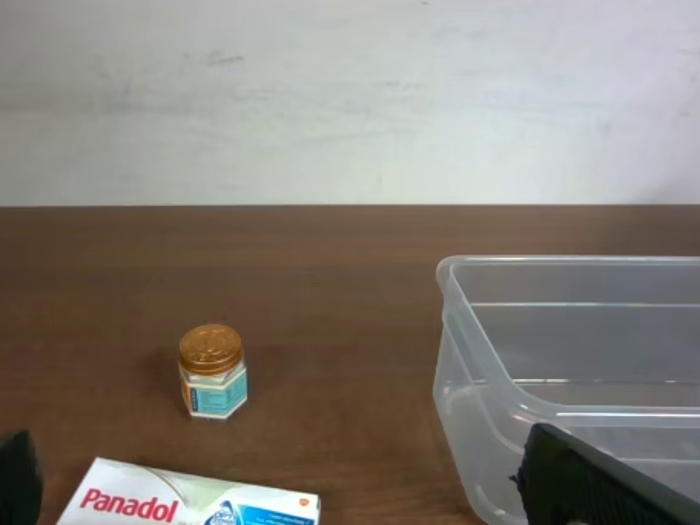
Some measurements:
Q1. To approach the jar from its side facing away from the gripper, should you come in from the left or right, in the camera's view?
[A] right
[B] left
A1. B

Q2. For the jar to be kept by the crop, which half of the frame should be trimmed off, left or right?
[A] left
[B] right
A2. B

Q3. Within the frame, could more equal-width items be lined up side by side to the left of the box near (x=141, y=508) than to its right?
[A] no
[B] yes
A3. A

